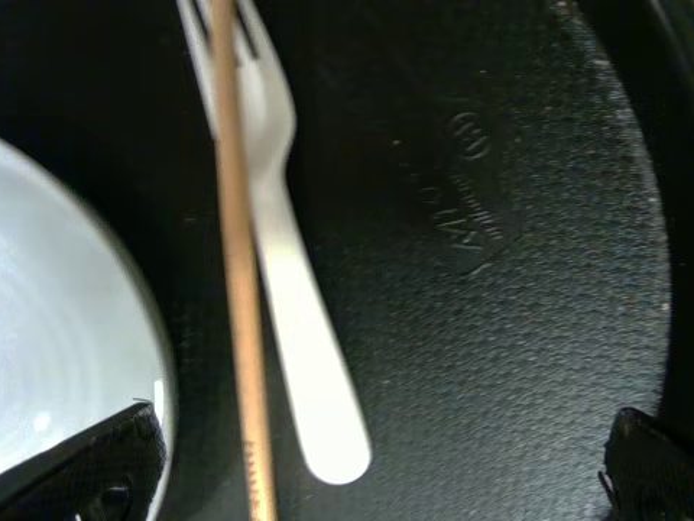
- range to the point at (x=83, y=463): 7.4 cm.
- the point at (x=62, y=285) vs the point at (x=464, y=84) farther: The point at (x=62, y=285).
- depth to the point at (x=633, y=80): 12.8 cm.
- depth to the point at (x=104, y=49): 15.9 cm.
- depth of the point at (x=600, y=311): 14.2 cm.
